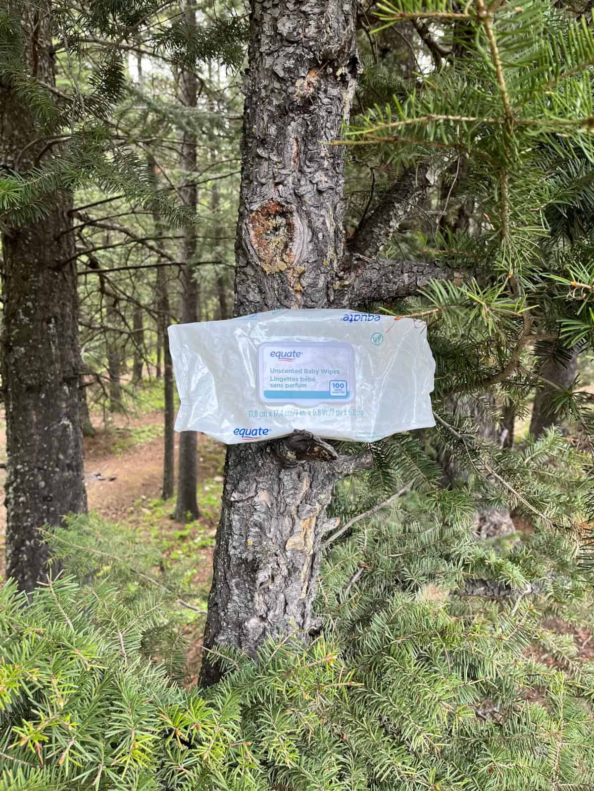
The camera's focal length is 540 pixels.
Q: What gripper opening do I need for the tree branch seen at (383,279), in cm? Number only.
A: 4.6
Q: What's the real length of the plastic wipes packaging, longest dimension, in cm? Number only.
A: 27.4
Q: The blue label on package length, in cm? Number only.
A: 10.2
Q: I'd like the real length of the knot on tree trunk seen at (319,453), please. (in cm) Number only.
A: 9.9
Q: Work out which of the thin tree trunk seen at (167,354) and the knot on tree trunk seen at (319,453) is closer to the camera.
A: knot on tree trunk
